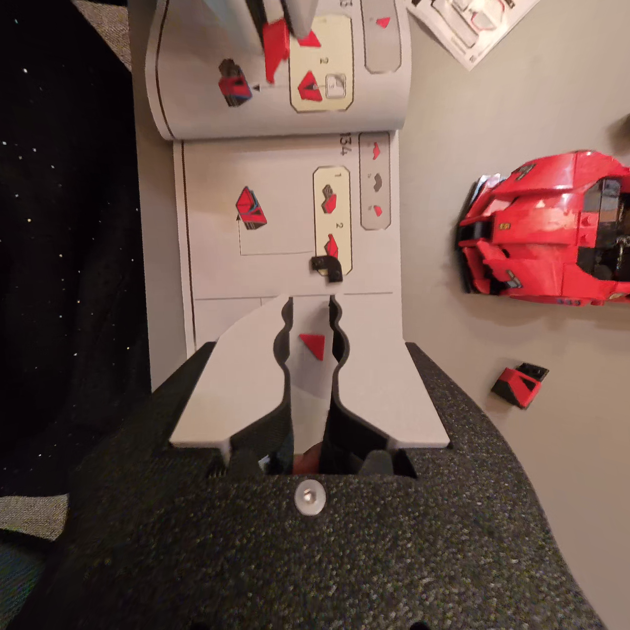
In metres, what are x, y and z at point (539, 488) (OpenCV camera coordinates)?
(0.128, 0.099, 0.151)

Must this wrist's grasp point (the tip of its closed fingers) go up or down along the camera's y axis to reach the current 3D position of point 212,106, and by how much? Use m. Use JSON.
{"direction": "up", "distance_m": 0.094}

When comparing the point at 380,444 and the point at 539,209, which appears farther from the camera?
the point at 539,209

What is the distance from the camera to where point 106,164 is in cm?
15.3

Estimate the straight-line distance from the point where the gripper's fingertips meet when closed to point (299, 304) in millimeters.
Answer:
12

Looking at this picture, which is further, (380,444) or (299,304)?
(299,304)

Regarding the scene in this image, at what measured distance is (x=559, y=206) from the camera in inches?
4.82

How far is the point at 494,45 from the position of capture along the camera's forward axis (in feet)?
0.473

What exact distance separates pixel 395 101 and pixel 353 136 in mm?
26

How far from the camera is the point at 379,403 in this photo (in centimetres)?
7.3

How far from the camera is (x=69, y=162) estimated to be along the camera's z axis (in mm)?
145

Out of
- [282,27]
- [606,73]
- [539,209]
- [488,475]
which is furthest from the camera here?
[606,73]

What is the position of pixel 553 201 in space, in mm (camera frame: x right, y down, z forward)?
(111, -53, 123)

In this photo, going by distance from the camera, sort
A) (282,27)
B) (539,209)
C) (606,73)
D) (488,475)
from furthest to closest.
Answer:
1. (606,73)
2. (539,209)
3. (282,27)
4. (488,475)

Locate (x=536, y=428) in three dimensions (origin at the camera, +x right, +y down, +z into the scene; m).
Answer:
(0.126, 0.064, 0.150)

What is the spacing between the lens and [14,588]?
0.203m

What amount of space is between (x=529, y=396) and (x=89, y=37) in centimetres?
31.4

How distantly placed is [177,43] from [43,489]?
0.288 metres

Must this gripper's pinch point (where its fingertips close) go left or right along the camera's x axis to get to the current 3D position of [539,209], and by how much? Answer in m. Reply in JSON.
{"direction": "right", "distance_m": 0.106}

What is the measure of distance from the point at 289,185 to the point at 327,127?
34 millimetres

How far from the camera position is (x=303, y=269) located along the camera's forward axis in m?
0.152

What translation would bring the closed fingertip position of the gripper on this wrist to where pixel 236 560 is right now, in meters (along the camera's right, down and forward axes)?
(-0.011, 0.048, -0.102)

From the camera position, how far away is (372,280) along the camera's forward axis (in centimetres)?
15.1

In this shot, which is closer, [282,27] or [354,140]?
[282,27]

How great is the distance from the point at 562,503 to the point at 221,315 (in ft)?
0.731

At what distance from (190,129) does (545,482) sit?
0.275 m

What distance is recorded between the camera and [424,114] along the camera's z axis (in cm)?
14.7
